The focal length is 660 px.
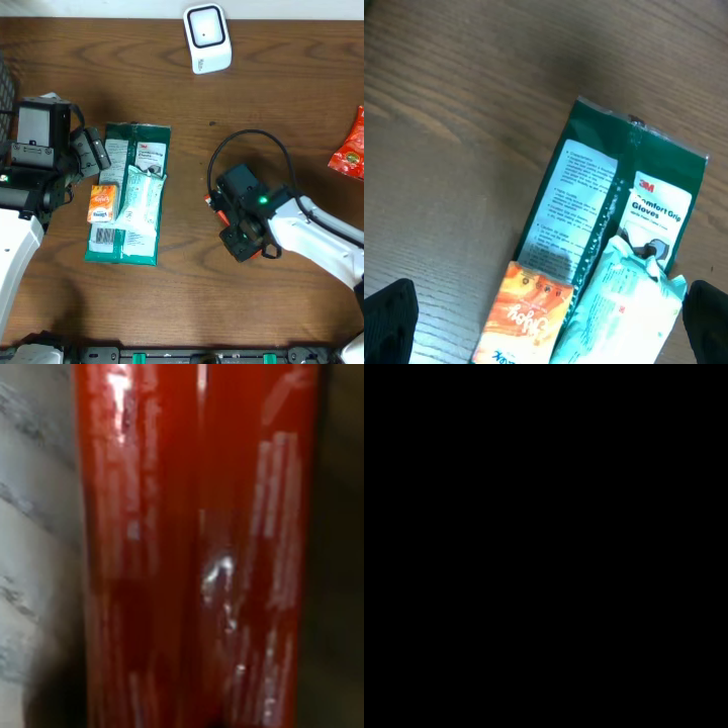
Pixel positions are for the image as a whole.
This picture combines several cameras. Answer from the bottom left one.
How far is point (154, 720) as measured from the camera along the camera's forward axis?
0.294 feet

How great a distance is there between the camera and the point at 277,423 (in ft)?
0.257

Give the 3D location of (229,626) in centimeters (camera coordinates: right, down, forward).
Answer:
(0.6, 1.0, 8.7)

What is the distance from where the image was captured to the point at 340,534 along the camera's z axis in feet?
0.290

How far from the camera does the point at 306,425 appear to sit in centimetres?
8.0

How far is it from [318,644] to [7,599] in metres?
0.044

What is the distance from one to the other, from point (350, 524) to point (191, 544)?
2.1cm

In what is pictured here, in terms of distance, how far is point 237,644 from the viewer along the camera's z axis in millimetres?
88

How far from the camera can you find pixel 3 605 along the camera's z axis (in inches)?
3.51

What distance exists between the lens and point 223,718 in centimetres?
9.2

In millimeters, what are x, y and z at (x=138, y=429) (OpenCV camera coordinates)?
(-5, -14, 77)

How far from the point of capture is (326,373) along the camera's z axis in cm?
8.1

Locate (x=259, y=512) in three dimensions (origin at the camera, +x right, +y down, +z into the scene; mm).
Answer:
(9, -4, 82)

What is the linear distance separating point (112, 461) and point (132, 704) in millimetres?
33

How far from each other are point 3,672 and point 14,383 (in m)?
0.041

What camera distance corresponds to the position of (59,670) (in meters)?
0.094
